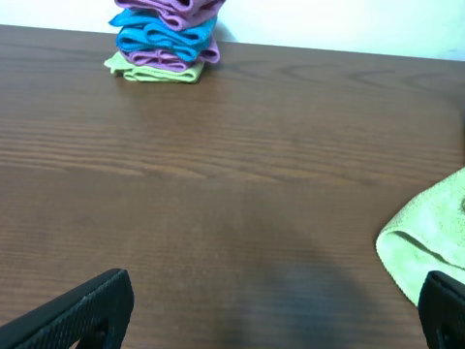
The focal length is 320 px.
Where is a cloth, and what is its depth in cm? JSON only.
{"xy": [134, 73], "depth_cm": 43.4}
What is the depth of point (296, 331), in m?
0.220
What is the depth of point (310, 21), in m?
0.570
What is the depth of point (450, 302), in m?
0.079
